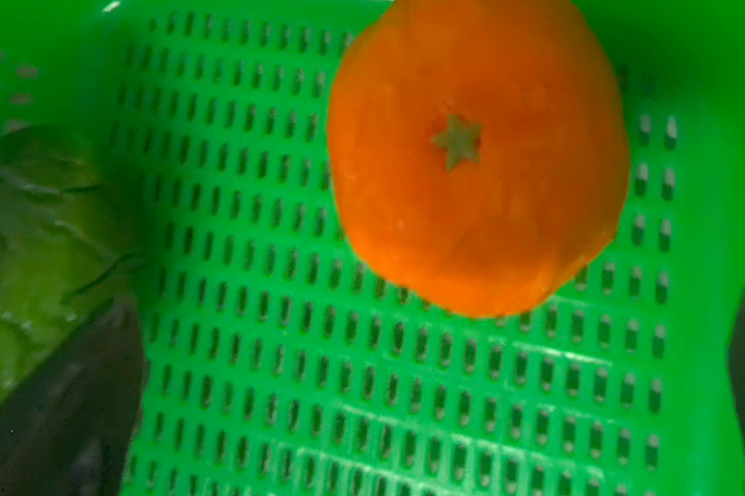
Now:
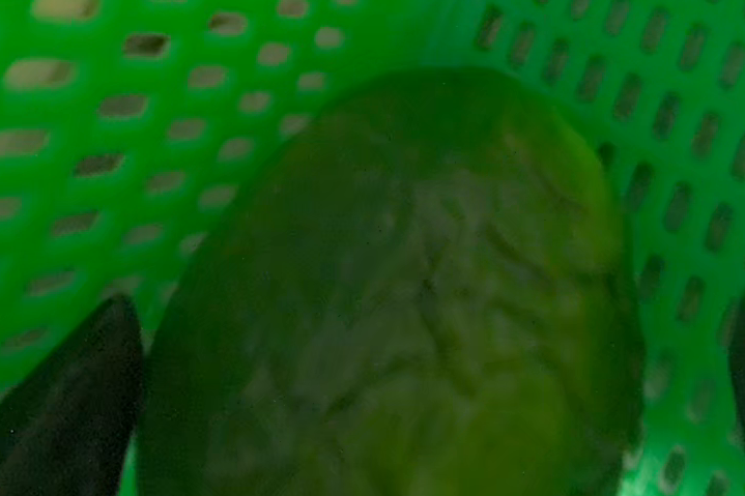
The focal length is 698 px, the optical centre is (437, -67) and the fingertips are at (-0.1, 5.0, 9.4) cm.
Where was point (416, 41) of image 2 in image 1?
[71, 111]
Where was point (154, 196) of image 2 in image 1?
out of view
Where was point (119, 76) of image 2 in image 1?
out of view
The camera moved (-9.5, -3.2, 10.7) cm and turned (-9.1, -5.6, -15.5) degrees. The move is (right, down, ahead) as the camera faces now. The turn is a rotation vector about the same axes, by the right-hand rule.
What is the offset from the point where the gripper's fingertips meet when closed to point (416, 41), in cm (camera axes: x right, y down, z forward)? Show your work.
In image 1: (71, 111)
Lens distortion: small
Corrected for the turn = (71, 111) rotated by (9.1, 5.6, 15.5) degrees = (141, -96)
Parallax in x = 141 - 416 = -275 px
Pixels from centre = 141 - 437 = -296 px
Depth = (focal length · move right - pixels from centre · move ahead) / parallax = (698 · (-9.5) - (-296) · 10.7) / (-275) = (-6631 - (-3167.2)) / (-275) = -3463.8 / (-275) = 12.6 cm
Right of the camera ≈ -0.4 cm
Down from the camera ≈ 1.8 cm
Offset = (right, down, depth) - fingertips = (-0.4, 1.8, 12.6) - (-0.1, 5.0, 9.4) = (-0.3, -3.2, 3.2) cm
Between the fingers? no
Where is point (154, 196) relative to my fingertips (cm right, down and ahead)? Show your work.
In image 1: out of view, so can't triangulate
Depth by eye ≈ 9.8 cm
Right of the camera ≈ -4.0 cm
Down from the camera ≈ 3.5 cm
Offset = (right, down, depth) - fingertips = (-4.0, 3.5, 9.8) - (-0.1, 5.0, 9.4) = (-3.9, -1.5, 0.4) cm
Between the fingers? maybe
